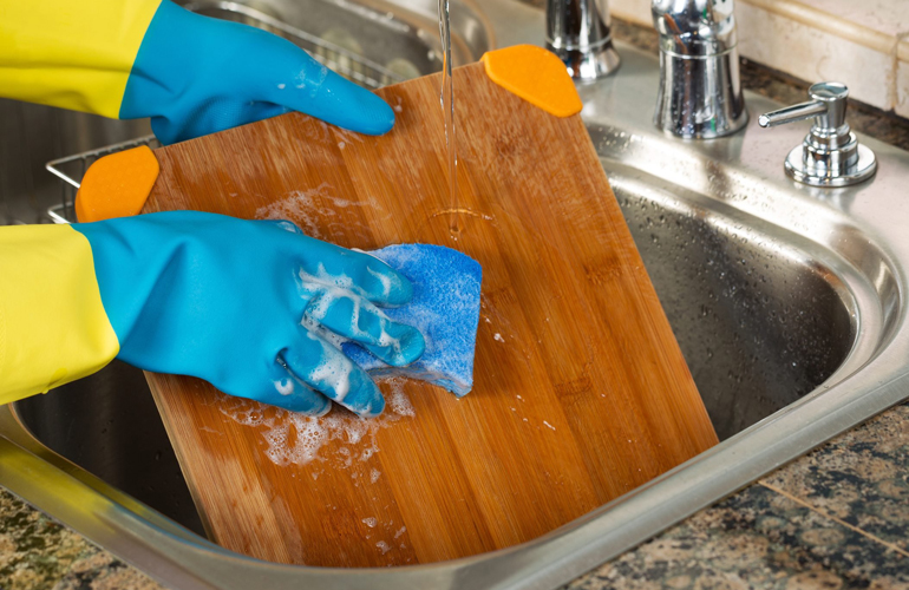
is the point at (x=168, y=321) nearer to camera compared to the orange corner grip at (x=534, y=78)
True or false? True.
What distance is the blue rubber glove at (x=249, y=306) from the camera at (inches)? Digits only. 27.5
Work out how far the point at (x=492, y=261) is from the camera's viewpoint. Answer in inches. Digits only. 31.2
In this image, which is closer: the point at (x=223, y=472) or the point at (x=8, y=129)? point at (x=223, y=472)
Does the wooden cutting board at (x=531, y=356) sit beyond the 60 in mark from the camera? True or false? False.
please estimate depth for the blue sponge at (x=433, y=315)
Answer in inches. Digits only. 29.4
